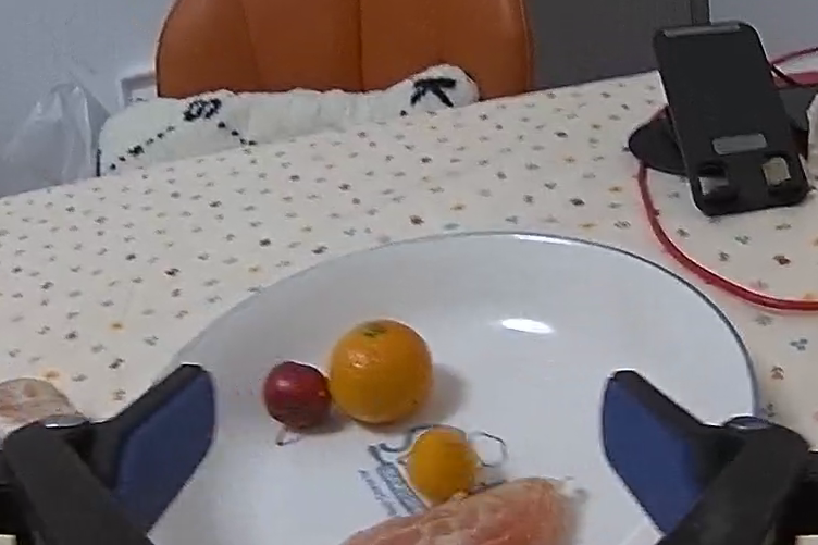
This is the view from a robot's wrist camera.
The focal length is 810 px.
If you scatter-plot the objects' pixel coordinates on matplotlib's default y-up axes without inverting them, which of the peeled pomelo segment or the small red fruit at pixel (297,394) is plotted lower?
The small red fruit.
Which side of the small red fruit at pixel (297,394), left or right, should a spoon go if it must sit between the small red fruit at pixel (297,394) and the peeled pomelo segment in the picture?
Right.
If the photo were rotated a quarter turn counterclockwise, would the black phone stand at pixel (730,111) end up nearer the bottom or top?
Top.
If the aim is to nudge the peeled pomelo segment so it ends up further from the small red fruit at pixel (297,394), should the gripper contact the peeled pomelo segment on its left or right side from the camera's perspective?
Left.
